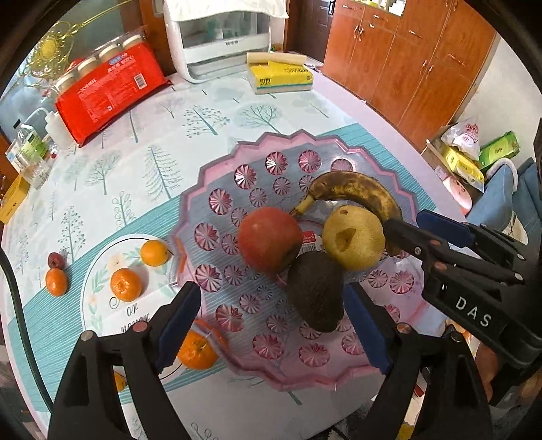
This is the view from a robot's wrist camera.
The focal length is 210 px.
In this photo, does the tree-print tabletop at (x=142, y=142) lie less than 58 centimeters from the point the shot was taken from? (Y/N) Y
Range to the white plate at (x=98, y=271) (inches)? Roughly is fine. 9 inches
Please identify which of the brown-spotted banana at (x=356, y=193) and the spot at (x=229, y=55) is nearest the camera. the brown-spotted banana at (x=356, y=193)
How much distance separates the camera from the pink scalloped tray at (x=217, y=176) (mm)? 213 millimeters
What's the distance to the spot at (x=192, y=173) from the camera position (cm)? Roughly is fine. 29 centimeters
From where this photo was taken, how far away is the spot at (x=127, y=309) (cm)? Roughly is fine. 20 centimeters
